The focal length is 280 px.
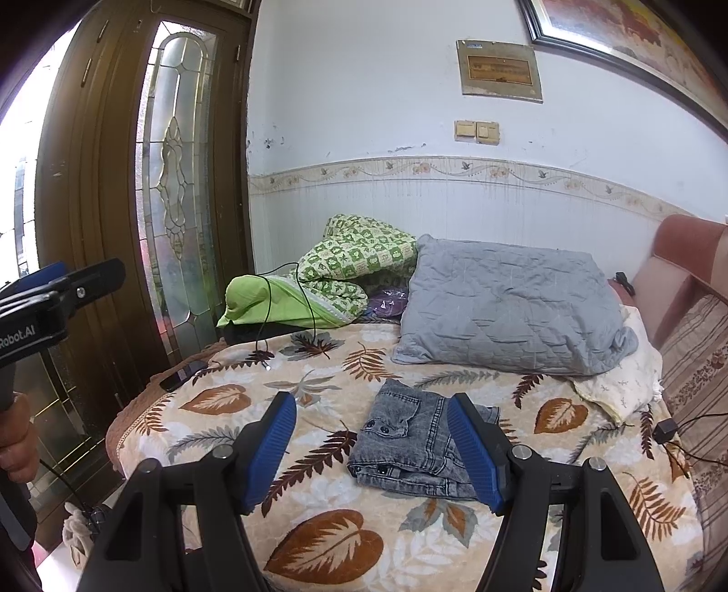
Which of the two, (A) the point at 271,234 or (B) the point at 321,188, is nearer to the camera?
(B) the point at 321,188

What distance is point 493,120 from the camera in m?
0.776

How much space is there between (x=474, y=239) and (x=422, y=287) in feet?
1.344

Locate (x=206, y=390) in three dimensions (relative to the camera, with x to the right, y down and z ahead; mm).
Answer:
(-377, 161, 557)

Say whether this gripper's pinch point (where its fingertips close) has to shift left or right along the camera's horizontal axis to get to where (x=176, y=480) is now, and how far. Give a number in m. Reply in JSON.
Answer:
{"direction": "left", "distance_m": 0.063}

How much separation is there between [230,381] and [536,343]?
2.402 ft

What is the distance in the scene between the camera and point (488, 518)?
0.972 ft

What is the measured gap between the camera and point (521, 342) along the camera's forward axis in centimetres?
58.8

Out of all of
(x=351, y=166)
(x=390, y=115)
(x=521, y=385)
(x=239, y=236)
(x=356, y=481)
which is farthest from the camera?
(x=239, y=236)

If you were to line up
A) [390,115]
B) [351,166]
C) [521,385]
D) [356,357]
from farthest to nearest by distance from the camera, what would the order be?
1. [351,166]
2. [390,115]
3. [356,357]
4. [521,385]

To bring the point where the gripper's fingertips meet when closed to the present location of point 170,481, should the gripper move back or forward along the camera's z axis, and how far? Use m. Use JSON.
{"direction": "back", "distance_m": 0.067}

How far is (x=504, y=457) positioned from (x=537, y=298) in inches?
26.53

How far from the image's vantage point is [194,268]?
1.005 metres

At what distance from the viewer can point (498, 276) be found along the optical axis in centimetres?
69.2

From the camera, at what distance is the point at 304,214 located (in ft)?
3.988

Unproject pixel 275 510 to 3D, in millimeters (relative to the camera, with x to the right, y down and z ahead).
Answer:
(-135, 273, 317)

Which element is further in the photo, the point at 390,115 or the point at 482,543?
the point at 390,115

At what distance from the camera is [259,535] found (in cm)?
27.8

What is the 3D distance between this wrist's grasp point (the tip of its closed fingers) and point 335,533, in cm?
30.1

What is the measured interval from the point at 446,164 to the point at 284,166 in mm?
759

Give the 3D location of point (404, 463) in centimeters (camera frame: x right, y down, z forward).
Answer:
(4.9, 19.7, 34.7)

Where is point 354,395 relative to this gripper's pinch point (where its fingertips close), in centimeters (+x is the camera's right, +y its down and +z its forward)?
(-3.2, 12.4, 45.3)

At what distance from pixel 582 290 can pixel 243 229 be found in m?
1.392

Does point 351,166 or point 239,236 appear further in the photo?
point 239,236

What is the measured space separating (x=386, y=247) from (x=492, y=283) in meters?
0.343

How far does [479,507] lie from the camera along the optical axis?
1.044 feet

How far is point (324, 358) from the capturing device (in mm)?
724
